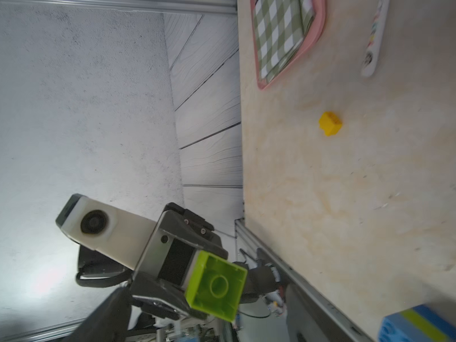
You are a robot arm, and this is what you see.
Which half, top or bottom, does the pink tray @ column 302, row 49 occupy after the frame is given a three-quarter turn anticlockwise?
Bottom
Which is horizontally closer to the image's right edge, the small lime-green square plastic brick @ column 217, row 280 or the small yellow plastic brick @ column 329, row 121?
The small yellow plastic brick
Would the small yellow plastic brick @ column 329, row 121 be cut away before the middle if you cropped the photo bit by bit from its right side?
Yes
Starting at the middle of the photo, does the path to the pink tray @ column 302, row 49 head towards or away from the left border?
Away from
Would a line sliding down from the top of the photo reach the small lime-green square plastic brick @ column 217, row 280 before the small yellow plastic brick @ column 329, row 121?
No
